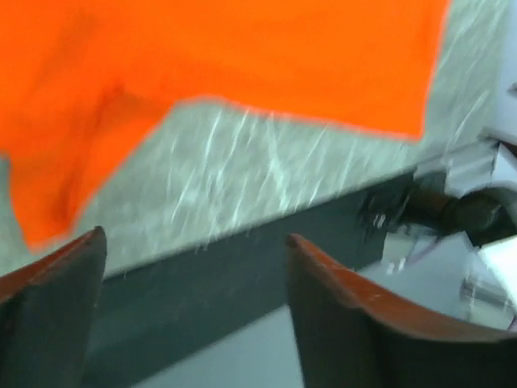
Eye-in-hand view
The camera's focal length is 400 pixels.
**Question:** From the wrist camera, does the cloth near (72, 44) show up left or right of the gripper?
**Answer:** I'd say left.

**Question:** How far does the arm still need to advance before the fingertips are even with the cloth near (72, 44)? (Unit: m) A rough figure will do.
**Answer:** Around 0.17 m forward.

